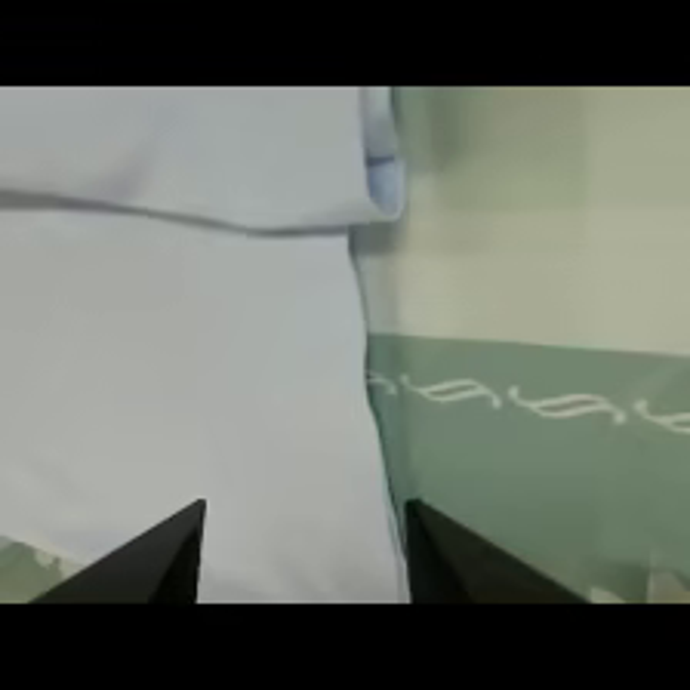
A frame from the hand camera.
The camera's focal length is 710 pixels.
Prompt: depth from camera for the surface at (118,318)
Response: 11.4 in

Prompt: From the surface at (386,556), how far is the surface at (509,223)?
Response: 5.7 in

Prompt: Find the depth of the surface at (509,223).
Response: 7.6 in

Prompt: i need the depth for the surface at (368,485)
Response: 10.5 in

Prompt: please estimate depth for the surface at (568,442)
Response: 8.6 in

Prompt: The surface at (442,574) is how far from the surface at (577,580)?
Response: 3.9 in

